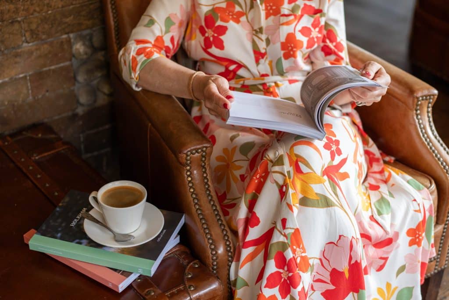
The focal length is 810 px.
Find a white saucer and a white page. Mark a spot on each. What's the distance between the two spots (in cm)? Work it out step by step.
White saucer: at (140, 233), depth ≈ 153.4 cm
White page: at (269, 110), depth ≈ 154.2 cm
Offset in the image plane ≈ 33.9 cm
Depth offset = 154.2 - 153.4 = 0.8 cm
Distance = √(offset in the image plane² + depth offset²) = √(33.9² + 0.8²) = 33.9 cm
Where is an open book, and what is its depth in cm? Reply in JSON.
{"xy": [295, 111], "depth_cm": 157.4}
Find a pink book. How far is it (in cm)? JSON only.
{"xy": [100, 271], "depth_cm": 148.8}
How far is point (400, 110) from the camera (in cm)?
178.9
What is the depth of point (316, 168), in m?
1.55
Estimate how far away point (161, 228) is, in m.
1.54
